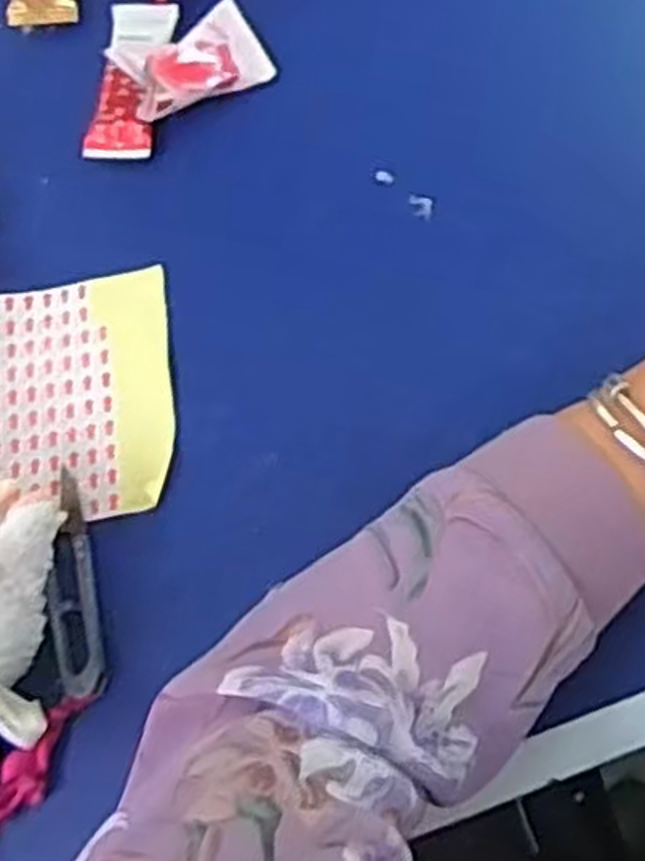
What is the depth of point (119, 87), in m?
0.543
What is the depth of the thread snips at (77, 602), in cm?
46.5
